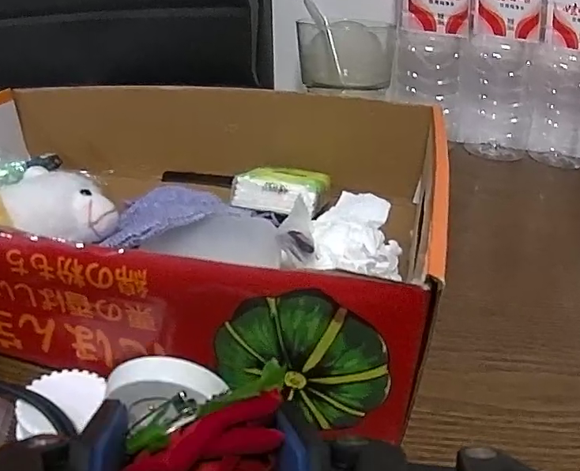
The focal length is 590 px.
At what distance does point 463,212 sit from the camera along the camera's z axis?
40.2cm

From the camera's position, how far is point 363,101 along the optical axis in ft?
1.256

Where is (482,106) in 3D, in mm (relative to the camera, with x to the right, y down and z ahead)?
(174, -116, 499)

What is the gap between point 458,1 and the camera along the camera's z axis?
45.5 centimetres

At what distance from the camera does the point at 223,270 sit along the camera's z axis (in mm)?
182

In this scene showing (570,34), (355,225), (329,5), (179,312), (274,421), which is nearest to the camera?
(274,421)

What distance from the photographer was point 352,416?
187 mm

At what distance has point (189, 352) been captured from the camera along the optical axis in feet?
0.658

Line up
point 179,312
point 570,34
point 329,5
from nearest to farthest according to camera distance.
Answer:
point 179,312
point 570,34
point 329,5

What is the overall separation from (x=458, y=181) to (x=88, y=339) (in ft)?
1.107

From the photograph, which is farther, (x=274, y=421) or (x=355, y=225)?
(x=355, y=225)

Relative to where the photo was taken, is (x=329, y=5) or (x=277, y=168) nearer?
(x=277, y=168)

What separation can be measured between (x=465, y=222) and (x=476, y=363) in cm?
15.4

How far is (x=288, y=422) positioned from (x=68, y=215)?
0.207 meters

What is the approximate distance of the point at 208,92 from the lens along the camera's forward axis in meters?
0.396

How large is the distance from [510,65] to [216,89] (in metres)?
0.260

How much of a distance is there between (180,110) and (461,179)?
227 mm

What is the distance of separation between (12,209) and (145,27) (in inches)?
9.20

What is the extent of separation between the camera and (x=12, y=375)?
0.222 m

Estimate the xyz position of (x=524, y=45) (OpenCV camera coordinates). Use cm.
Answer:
(20.5, -16.3, 45.9)

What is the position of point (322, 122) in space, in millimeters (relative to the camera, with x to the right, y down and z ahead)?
(23, -76, 393)

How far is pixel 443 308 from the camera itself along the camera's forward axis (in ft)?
0.959
